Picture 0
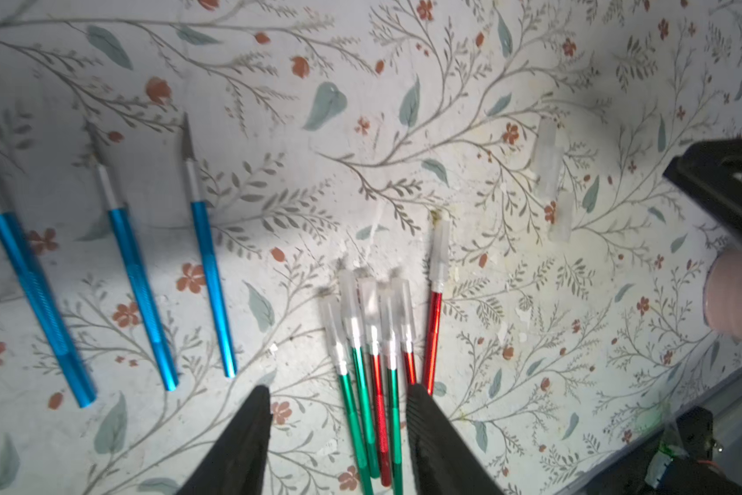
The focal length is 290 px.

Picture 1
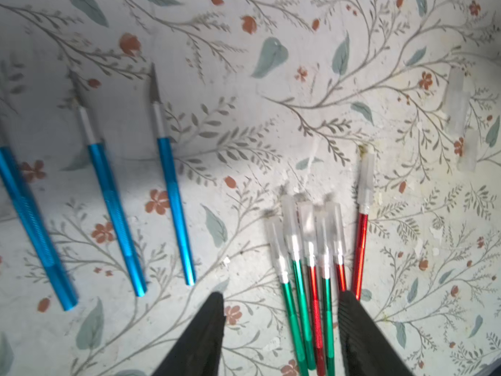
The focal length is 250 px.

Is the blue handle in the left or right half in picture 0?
Left.

